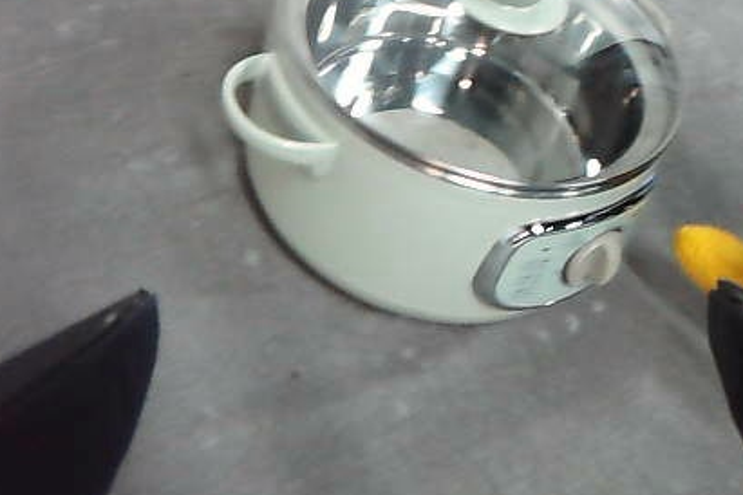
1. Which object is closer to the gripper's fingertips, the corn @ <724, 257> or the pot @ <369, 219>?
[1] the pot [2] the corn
1
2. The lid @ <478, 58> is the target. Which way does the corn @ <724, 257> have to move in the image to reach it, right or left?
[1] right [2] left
2
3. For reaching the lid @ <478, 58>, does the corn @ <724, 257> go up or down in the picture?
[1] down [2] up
2
